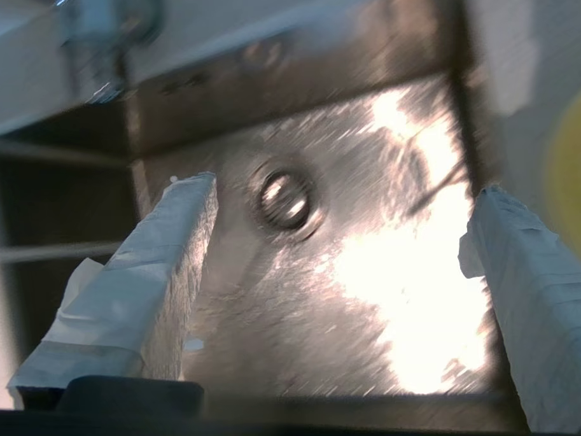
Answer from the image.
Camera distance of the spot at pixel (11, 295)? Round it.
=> Maybe 19 in.
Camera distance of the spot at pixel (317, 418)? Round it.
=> Maybe 21 in.
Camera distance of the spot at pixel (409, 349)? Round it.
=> Maybe 20 in.
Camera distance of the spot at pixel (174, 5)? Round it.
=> Maybe 14 in.
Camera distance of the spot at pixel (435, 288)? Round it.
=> Maybe 19 in.
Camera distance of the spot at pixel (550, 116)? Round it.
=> Maybe 11 in.
